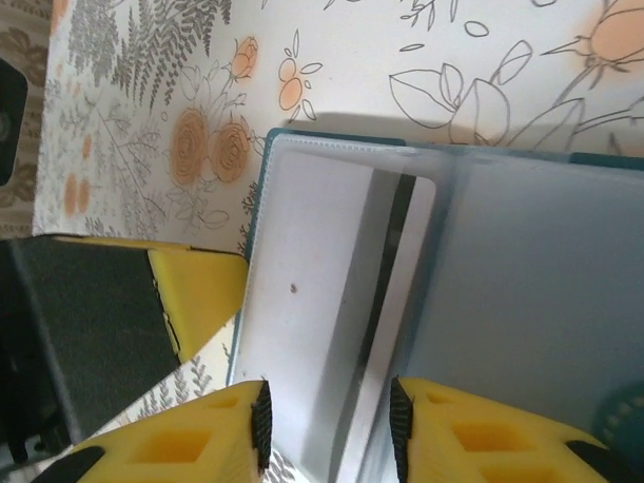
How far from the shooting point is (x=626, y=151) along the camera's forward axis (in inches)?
3.13

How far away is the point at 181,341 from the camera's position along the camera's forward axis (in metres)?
0.123

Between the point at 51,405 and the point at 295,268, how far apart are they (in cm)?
8.0

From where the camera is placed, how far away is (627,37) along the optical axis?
80 mm

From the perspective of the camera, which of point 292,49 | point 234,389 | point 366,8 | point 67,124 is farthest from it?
point 67,124

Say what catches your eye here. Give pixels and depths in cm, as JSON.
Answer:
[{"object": "white card", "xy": [304, 305], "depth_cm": 11.9}]

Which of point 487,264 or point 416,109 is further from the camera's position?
point 416,109

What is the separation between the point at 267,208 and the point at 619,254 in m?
0.094

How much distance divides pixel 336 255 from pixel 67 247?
74 millimetres

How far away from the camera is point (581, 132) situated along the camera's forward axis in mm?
85

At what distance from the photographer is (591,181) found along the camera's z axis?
0.074 meters

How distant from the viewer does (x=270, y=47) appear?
0.535 feet

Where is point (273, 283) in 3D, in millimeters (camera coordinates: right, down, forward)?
(-15, 13, 129)

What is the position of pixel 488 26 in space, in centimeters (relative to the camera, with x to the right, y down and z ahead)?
(4.1, -5.3, 10.0)

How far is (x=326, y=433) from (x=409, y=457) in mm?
39

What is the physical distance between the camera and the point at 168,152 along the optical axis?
0.225 meters

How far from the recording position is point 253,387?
0.275 ft

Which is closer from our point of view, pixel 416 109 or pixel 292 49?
pixel 416 109
